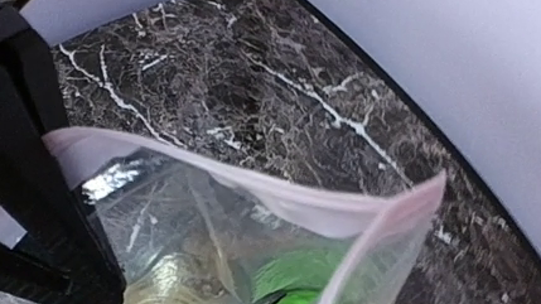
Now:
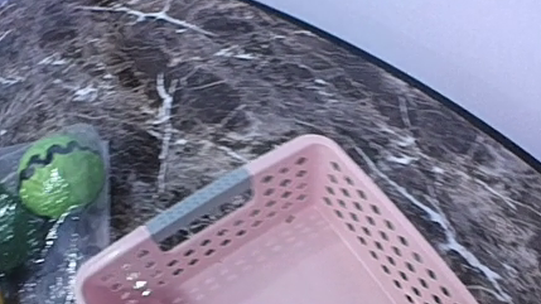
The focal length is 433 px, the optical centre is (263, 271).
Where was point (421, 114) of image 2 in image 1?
out of view
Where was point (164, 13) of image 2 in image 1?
[363, 127]
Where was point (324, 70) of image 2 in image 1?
[511, 282]
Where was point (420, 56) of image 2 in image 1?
out of view
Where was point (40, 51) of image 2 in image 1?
[209, 112]
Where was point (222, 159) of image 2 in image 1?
out of view
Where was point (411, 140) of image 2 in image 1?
out of view
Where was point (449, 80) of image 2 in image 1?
out of view
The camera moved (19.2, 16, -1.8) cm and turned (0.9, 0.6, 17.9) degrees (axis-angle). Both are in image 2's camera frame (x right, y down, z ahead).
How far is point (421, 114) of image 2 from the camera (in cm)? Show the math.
Same point in image 1: out of view, so can't triangulate
Depth by eye ≈ 41.5 cm
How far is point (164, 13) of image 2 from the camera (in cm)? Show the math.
Same point in image 1: (363, 127)
Lens distortion: too large to triangulate
Depth by eye ≈ 50.5 cm
